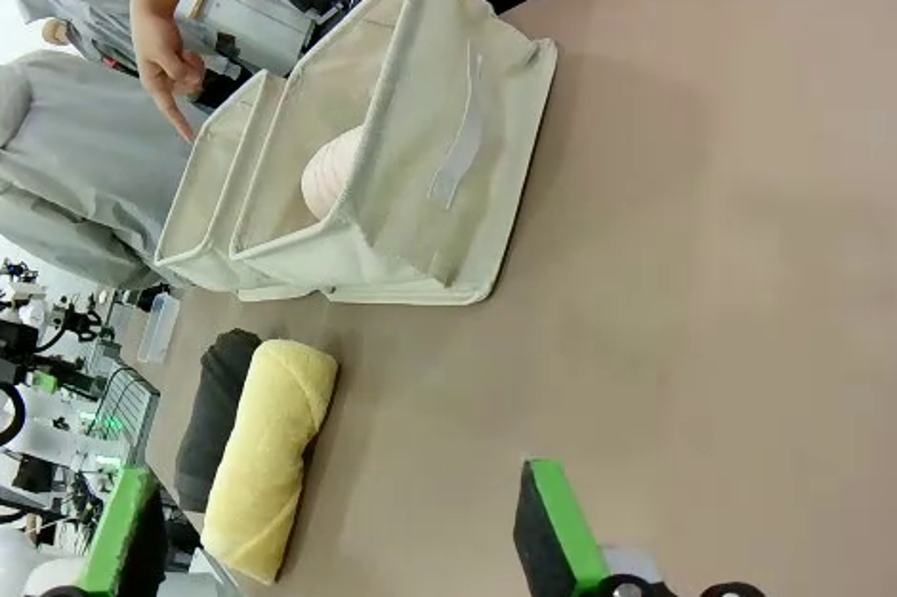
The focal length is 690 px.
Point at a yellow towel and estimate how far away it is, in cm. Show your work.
Pixel: (289, 384)
Opposite edges: (233, 569), (300, 344)
Apparent size = √((300 - 233)² + (569 - 344)²) = 235 px
True size ≈ 21.2 cm
Distance from the camera = focal length × true size / apparent size = 690 × 21.2 / 235 = 62.2 cm
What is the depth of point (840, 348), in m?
0.244
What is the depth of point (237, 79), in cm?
265.4
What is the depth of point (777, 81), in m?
0.305
